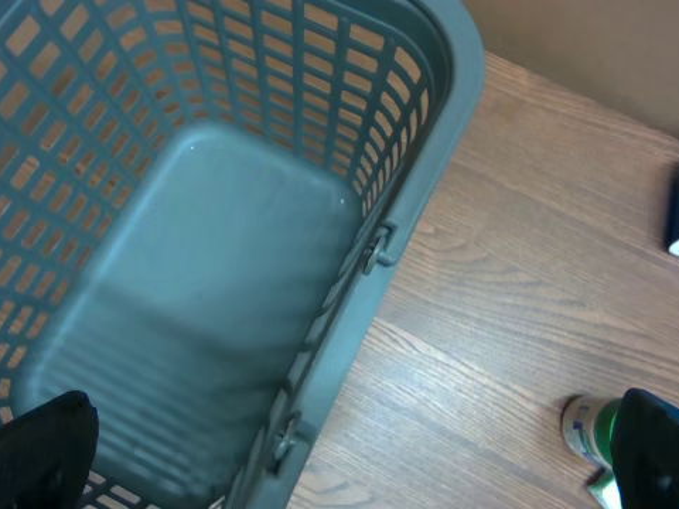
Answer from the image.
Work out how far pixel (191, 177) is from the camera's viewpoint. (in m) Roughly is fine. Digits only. 0.49
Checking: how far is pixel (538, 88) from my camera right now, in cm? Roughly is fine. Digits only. 58
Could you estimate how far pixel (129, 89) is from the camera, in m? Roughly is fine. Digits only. 0.38
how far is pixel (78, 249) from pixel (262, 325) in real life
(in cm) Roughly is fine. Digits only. 19
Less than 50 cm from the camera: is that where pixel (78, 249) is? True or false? true
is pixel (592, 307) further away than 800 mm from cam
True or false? false
